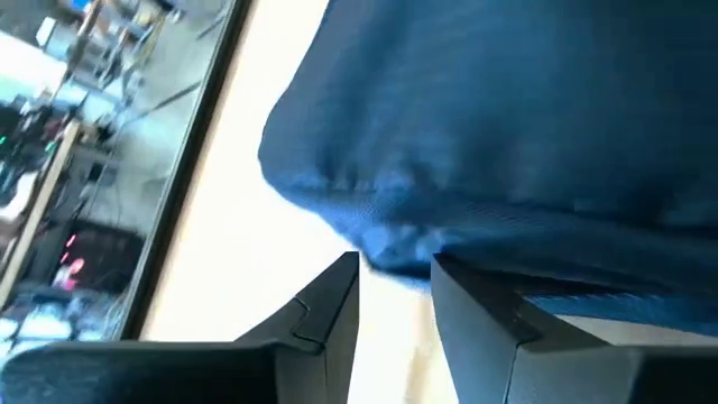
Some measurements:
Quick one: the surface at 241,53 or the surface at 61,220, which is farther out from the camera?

It's the surface at 61,220.

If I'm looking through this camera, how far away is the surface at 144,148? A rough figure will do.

I'd say 3583 millimeters.

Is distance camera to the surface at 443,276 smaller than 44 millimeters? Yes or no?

no

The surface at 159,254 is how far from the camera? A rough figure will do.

Depth: 439 millimeters.

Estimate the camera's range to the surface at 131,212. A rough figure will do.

3234 millimeters, roughly.

